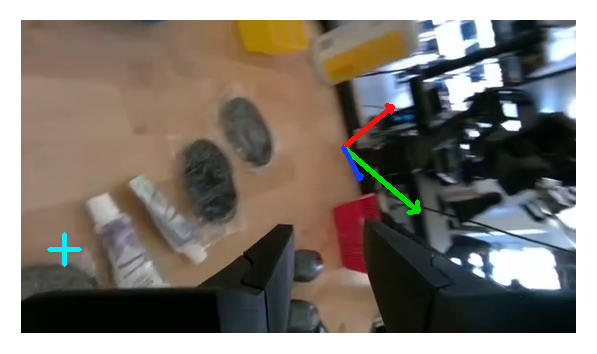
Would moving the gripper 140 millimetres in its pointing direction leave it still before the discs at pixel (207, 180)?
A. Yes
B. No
A. Yes
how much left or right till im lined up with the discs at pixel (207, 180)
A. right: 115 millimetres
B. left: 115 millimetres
B. left: 115 millimetres
